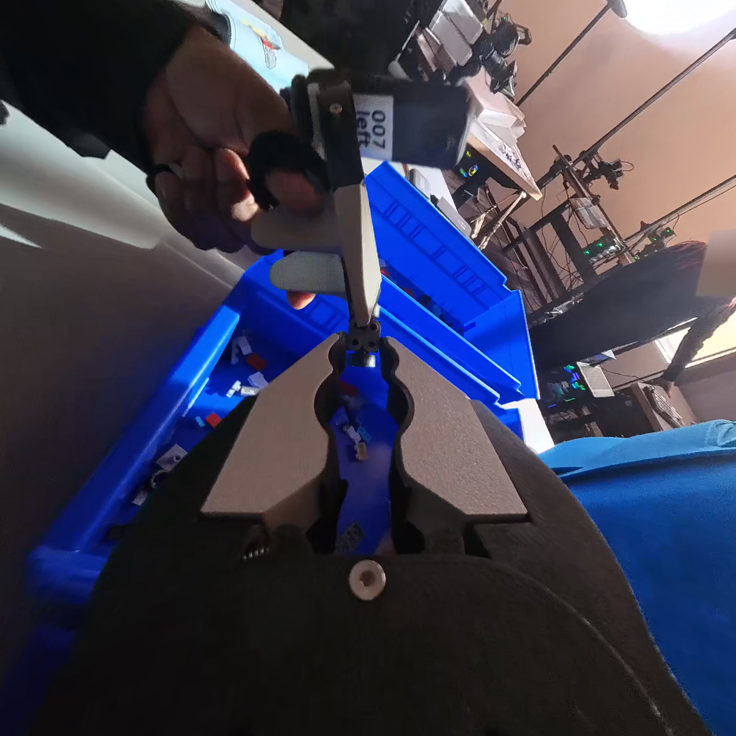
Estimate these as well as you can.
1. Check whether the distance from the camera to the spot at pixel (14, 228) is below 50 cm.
Yes.
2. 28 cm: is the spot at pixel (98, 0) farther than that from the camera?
No.
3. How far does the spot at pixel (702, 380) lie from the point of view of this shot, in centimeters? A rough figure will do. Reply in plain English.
The spot at pixel (702, 380) appears at a camera distance of 251 cm.
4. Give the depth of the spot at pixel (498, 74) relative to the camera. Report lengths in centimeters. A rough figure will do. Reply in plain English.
In this image, the depth of the spot at pixel (498, 74) is roughly 125 cm.
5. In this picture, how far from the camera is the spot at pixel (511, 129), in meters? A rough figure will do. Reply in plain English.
From the lens, the spot at pixel (511, 129) is about 1.56 m away.
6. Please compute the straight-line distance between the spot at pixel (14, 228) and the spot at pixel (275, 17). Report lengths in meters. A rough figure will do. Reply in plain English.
Between the spot at pixel (14, 228) and the spot at pixel (275, 17), the distance is 3.55 m.
